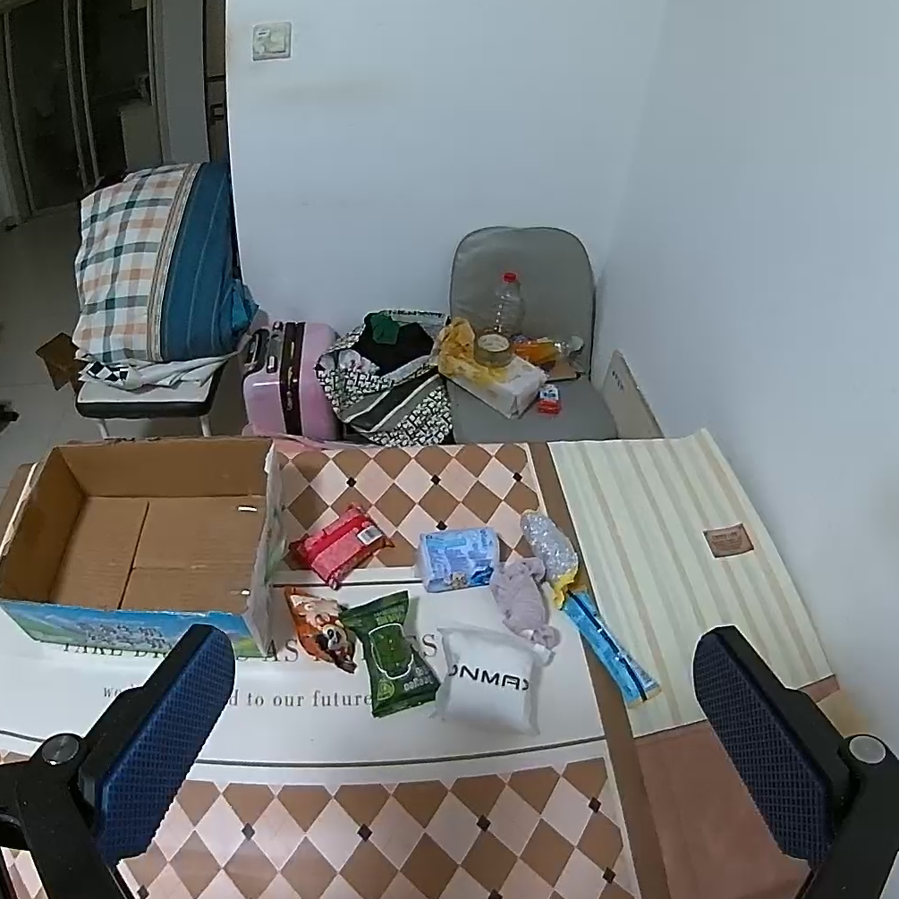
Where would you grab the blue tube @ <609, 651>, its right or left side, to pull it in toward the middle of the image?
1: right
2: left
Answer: 2
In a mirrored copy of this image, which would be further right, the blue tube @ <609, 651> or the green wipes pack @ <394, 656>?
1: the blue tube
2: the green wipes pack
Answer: 2
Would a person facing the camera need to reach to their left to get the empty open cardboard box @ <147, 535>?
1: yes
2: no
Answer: 2
